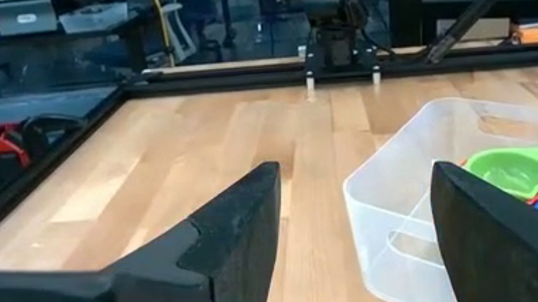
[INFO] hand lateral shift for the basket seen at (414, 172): 8cm right
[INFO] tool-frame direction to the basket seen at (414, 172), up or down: down
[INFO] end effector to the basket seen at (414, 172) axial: 27cm
